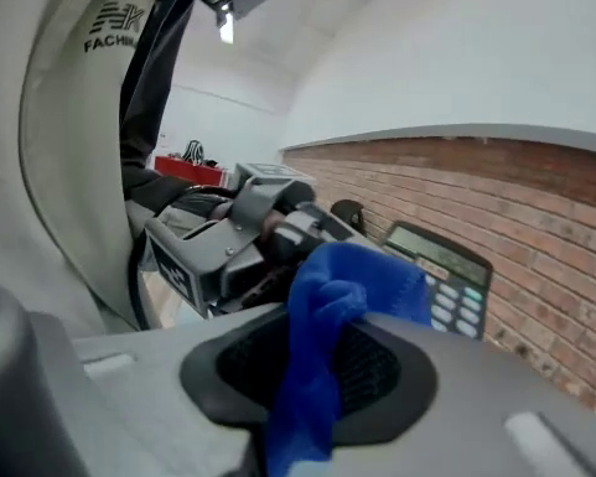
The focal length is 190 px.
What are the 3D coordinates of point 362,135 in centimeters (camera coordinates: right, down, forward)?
(40.2, -64.2, 102.2)

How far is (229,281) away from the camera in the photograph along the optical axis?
0.12 m

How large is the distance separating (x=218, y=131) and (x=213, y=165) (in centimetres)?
70.7

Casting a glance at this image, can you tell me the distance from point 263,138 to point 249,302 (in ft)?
12.80

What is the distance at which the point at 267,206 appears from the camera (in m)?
0.13

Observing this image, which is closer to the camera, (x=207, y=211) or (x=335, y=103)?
(x=207, y=211)

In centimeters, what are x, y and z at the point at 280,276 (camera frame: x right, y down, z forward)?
(-1.5, 3.2, 15.7)

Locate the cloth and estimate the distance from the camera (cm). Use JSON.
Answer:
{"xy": [330, 330], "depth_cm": 9.3}

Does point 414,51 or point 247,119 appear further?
point 247,119

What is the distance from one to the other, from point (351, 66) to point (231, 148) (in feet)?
9.34

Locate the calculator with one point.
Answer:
(447,274)

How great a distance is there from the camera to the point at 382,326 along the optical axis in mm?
79

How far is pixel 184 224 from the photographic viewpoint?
14.3cm

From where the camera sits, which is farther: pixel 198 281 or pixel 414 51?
pixel 414 51

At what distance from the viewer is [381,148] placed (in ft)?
3.29

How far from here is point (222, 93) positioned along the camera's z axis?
295.7cm

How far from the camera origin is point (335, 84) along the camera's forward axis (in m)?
1.41

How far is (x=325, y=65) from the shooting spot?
69.55 inches

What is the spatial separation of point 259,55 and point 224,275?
181.96 inches
